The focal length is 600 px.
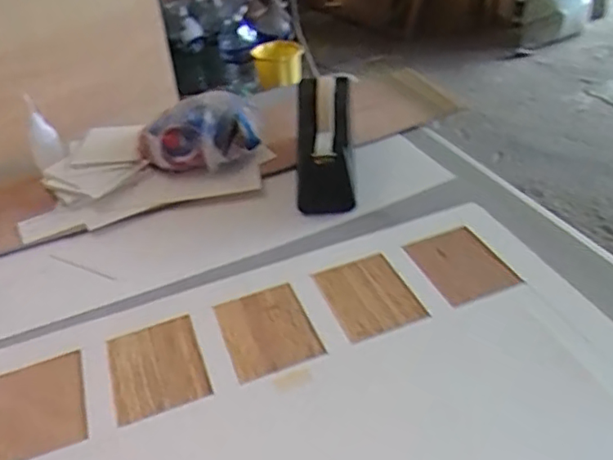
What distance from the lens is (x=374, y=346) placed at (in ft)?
1.917

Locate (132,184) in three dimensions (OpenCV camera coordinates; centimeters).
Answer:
(-24.6, -6.5, 85.1)

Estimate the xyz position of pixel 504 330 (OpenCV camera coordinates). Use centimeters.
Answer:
(19.3, 9.8, 58.8)

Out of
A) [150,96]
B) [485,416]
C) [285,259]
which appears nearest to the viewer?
[485,416]

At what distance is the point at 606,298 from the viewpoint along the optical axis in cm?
62.2

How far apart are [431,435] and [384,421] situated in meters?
0.042

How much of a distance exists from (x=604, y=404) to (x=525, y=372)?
68 mm

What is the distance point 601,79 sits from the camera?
2494mm

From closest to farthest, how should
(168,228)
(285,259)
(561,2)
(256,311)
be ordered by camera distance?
(256,311), (285,259), (168,228), (561,2)

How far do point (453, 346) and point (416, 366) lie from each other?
41 millimetres

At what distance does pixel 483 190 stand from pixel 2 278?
619mm

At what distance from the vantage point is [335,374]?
0.572m

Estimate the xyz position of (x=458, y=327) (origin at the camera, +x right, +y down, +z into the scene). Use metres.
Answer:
(0.150, 0.096, 0.595)

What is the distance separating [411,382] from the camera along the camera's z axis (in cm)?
56.4

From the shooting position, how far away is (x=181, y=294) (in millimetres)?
667

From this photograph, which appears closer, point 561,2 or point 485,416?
point 485,416

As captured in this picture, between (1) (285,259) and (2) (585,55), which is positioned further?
(2) (585,55)

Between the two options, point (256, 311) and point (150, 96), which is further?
point (150, 96)

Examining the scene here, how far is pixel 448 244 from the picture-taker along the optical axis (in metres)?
0.699

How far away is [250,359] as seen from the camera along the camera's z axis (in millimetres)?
582

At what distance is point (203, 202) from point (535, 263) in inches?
17.00

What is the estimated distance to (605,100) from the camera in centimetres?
239.0

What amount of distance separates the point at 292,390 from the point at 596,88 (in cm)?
239.0
